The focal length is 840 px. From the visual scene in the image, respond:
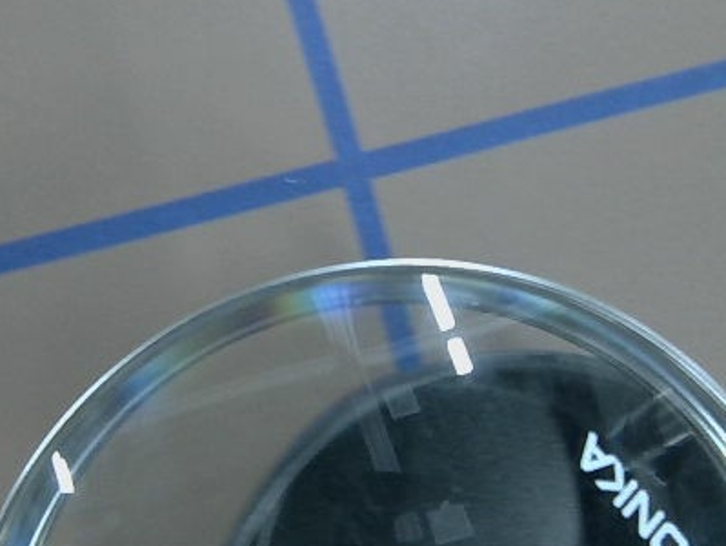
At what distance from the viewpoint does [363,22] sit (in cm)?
31.0

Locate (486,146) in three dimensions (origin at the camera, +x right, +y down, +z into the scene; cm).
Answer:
(4.5, -4.6, 31.1)

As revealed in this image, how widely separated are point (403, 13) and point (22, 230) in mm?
155

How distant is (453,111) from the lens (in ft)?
1.020

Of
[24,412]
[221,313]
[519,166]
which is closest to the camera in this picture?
[221,313]

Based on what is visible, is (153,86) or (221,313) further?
(153,86)

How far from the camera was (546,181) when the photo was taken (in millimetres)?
312

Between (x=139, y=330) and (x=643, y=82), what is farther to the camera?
(x=643, y=82)

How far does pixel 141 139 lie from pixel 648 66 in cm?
18.7

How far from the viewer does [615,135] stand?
1.036 ft

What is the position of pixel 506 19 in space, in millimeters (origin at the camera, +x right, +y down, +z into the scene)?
(52, -92, 315)

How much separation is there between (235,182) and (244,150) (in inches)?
0.48

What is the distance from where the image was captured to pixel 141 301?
0.976ft

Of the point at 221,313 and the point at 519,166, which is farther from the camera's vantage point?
the point at 519,166

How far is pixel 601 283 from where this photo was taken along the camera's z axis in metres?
0.312

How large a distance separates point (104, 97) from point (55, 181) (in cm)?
3.4

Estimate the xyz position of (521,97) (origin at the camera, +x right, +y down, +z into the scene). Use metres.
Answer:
(0.058, -0.064, 0.313)

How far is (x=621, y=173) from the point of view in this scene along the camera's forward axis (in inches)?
12.40

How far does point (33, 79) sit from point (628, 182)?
0.709 ft

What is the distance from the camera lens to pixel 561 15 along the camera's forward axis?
0.317 m

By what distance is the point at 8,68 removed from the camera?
29.8 centimetres

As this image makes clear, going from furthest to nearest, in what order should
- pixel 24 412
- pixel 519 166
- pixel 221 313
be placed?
pixel 519 166 → pixel 24 412 → pixel 221 313
